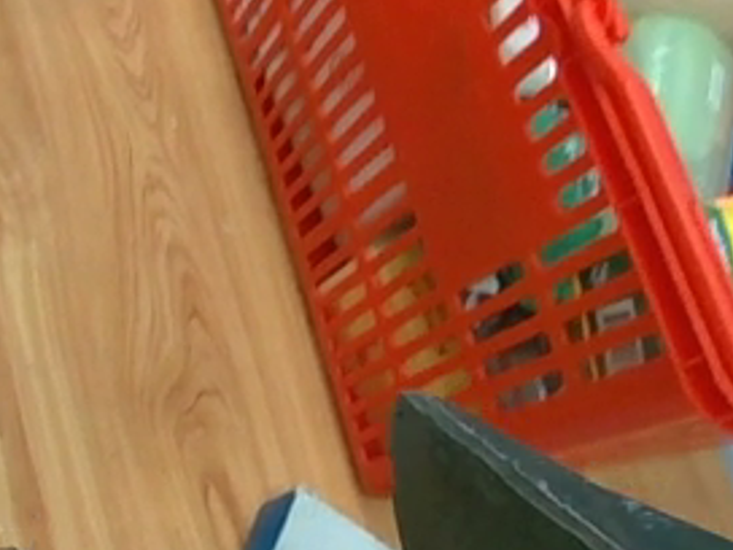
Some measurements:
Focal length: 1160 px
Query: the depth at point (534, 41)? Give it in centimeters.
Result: Estimated at 45.5 cm.
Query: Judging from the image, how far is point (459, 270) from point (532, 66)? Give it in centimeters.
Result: They're about 9.0 cm apart.
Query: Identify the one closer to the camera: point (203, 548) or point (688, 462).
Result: Point (203, 548) is in front.
